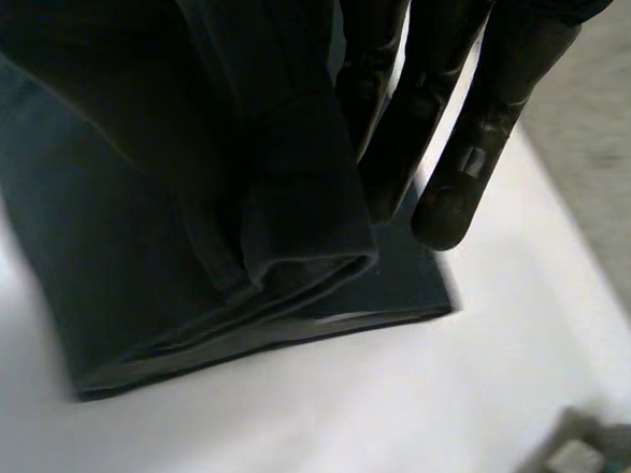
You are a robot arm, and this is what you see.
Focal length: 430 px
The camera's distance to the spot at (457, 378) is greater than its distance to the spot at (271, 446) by 101 mm.
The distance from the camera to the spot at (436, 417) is 286 mm.
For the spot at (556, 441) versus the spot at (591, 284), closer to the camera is the spot at (556, 441).
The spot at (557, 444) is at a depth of 352 mm.
